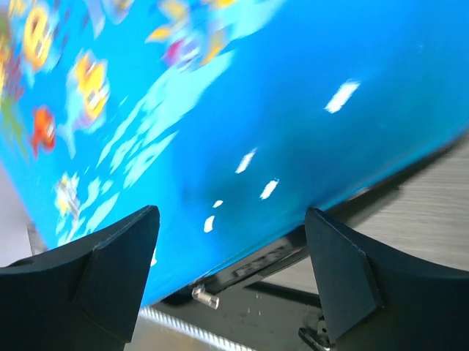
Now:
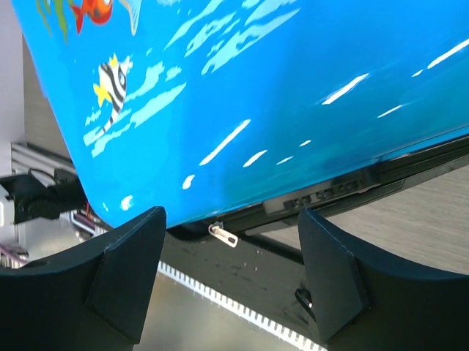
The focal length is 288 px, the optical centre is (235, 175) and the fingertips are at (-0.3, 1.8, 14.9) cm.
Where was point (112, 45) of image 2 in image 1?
[61, 166]
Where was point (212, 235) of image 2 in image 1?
[195, 299]
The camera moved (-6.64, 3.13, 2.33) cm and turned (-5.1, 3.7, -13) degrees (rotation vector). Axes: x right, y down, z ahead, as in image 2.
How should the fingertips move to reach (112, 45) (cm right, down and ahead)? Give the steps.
In image 1: (61, 166)
Lens distortion: small
With the camera's turn undone = (61, 166) rotated by (5.1, -3.7, 13) degrees = (42, 96)
Disparity in x = 42 − 112 = -70 px
Pixels from centre = 42 − 235 = -193 px
Depth = (focal length × move right − pixels from centre × move ahead) ÷ disparity = (288 × (-6.64) − (-193) × 2.33) ÷ (-70) = (-1912.32 − (-449.69)) ÷ (-70) = -1462.63 ÷ (-70) = 20.9 cm
Right of the camera ≈ -9.1 cm
Down from the camera ≈ -9.5 cm
From the fingertips = (right, down, depth) − fingertips = (-9.1, -9.5, 20.9) − (-0.3, 1.8, 14.9) = (-8.8, -11.3, 6.0) cm
Between the fingers? no
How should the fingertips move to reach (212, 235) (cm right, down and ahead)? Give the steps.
In image 1: (195, 299)
Lens distortion: small
With the camera's turn undone = (195, 299) rotated by (5.1, -3.7, 13) degrees = (154, 257)
Disparity in x = 154 − 212 = -58 px
Pixels from centre = 154 − 235 = -81 px
Depth = (focal length × move right − pixels from centre × move ahead) ÷ disparity = (288 × (-6.64) − (-81) × 2.33) ÷ (-58) = (-1912.32 − (-188.73)) ÷ (-58) = -1723.59 ÷ (-58) = 29.7 cm
Right of the camera = (x − centre x) × depth ÷ focal length = (212 − 235) × 29.7 ÷ 288 = -2.4 cm
Down from the camera = (y − centre y) × depth ÷ focal length = (235 − 175) × 29.7 ÷ 288 = 6.2 cm
From the fingertips = (right, down, depth) − fingertips = (-2.4, 6.2, 29.7) − (-0.3, 1.8, 14.9) = (-2.1, 4.4, 14.8) cm
Between the fingers? no
